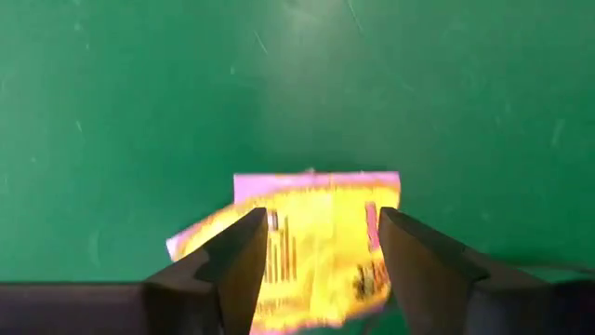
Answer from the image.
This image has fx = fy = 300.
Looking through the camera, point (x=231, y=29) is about 0.130 metres away.
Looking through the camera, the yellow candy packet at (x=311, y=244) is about 0.141 metres away.
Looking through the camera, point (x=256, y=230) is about 0.084 metres away.
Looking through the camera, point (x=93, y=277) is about 0.142 metres away.
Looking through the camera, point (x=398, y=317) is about 0.181 metres away.
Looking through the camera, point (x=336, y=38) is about 0.138 metres away.
